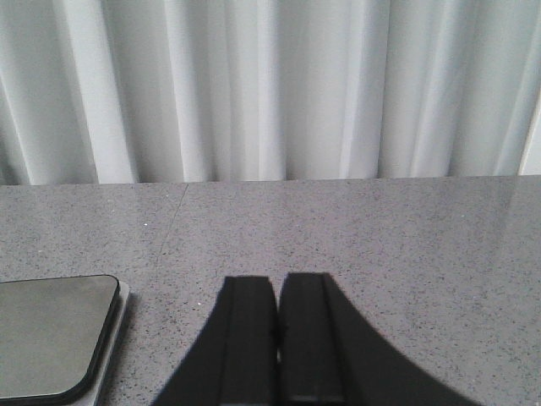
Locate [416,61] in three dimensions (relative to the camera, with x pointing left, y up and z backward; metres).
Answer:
(-0.234, 0.207, -0.660)

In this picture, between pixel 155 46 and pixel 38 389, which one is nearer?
pixel 38 389

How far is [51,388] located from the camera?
0.316 m

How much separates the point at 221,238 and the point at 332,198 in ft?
0.655

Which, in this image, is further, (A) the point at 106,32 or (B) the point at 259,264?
(A) the point at 106,32

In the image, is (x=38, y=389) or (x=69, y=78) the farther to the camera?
(x=69, y=78)

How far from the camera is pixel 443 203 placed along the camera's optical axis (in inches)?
25.17

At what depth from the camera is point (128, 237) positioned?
22.34 inches

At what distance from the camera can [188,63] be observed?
25.20 inches

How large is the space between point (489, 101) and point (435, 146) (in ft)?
0.356

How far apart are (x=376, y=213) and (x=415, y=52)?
261 mm

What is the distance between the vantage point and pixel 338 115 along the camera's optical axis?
69.6cm

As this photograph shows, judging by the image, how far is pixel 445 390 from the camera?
0.213 ft

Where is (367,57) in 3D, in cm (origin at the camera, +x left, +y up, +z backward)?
(-15.4, 20.9, -64.6)

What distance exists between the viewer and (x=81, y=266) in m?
0.510

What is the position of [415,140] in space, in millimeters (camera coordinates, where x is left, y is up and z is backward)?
(-252, 89, -714)

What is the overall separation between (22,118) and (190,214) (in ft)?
1.077

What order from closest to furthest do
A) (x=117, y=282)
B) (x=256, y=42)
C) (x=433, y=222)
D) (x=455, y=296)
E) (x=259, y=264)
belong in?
(x=117, y=282) < (x=455, y=296) < (x=259, y=264) < (x=433, y=222) < (x=256, y=42)

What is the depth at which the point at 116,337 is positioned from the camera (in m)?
0.383

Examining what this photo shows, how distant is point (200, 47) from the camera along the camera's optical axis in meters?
0.645

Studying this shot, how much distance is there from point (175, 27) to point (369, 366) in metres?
0.627

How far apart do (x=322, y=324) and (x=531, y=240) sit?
1.856 ft

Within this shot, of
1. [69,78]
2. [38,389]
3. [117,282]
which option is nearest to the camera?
[38,389]
